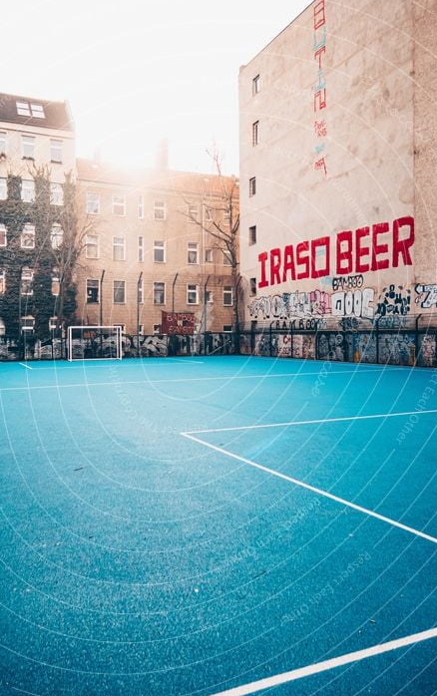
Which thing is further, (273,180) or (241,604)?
(273,180)

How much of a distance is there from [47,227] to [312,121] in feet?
58.6

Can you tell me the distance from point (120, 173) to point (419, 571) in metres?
38.8

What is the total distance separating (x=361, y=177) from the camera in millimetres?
22368

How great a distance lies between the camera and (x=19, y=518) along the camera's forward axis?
13.1 feet

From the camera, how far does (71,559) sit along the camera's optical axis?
3.24m

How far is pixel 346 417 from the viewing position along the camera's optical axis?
8557 millimetres

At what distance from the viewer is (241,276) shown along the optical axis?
108 feet

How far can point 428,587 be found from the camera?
290 cm

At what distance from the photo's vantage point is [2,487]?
190 inches

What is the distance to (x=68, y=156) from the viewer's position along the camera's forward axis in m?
35.2

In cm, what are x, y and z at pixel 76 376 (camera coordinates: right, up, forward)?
(-476, -95, 1700)

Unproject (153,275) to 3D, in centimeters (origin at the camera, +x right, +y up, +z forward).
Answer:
(-489, 540, 3820)

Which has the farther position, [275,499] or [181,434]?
[181,434]

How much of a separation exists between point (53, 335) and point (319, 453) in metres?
29.4

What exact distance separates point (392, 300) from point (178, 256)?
71.7ft

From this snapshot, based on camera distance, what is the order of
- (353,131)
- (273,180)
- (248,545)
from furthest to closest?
(273,180) → (353,131) → (248,545)

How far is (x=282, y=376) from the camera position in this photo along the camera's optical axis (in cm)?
1641

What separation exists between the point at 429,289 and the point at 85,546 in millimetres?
17997

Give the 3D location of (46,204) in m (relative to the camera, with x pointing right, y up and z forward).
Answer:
(-11.24, 9.35, 33.23)

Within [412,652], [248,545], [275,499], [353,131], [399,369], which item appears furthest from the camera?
[353,131]

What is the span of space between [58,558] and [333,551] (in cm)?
180

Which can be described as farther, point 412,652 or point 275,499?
point 275,499
